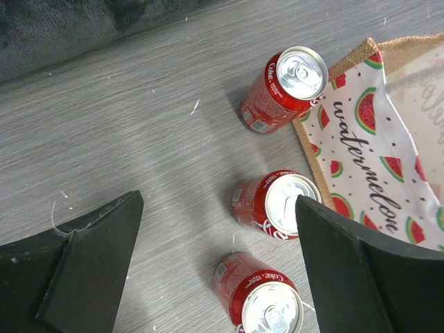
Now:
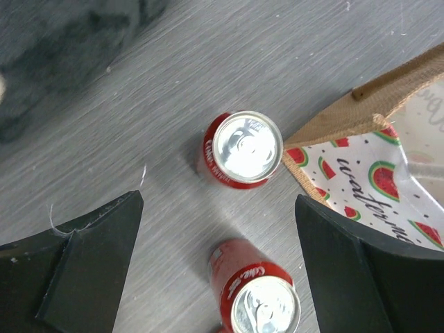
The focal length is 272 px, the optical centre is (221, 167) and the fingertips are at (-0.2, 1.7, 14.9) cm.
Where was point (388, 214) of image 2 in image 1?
[365, 154]
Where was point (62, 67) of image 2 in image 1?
out of view
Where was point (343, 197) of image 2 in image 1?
[331, 147]
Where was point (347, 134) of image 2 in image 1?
[345, 67]
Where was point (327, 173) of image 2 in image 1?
[322, 123]
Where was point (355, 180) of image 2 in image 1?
[344, 120]
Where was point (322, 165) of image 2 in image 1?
[320, 115]
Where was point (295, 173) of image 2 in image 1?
[298, 132]
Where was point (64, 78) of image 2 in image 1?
out of view
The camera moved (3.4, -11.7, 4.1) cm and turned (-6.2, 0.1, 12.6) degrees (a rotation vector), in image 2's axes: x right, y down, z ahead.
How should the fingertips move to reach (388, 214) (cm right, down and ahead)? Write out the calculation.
Match in image 1: (365, 154)
Lens distortion: small
Corrected for the turn = (365, 154) rotated by (6.2, -0.1, -12.6) degrees = (357, 93)
Shift in y = 93 - 214 = -121 px
Pixels from centre = 93 - 167 = -74 px
Depth = (focal length * move down - pixels from centre * move ahead) / shift = (272 * (-11.7) - (-74) * 4.1) / (-121) = (-3182.4 - (-303.4)) / (-121) = -2879 / (-121) = 23.8 cm
Right of the camera = (x - centre x) * depth / focal length = (388 - 221) * 23.8 / 272 = 14.6 cm
Down from the camera = (y - centre y) * depth / focal length = (214 - 167) * 23.8 / 272 = 4.1 cm
From the fingertips = (right, down, depth) - fingertips = (14.6, 4.1, 23.8) - (-0.2, 1.7, 14.9) = (14.8, 2.4, 8.9) cm
Would the fingertips close on that exact spot? no
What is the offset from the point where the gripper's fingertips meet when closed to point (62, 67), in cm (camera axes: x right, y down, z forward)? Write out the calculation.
Match in image 1: out of view, so can't triangulate
Estimated depth ≈ 17.8 cm
Right of the camera ≈ -10.6 cm
Down from the camera ≈ -6.6 cm
From the fingertips = (right, down, depth) - fingertips = (-10.6, -6.6, 17.8) - (-0.2, 1.7, 14.9) = (-10.4, -8.3, 2.9) cm
Would the fingertips close on that exact spot? no
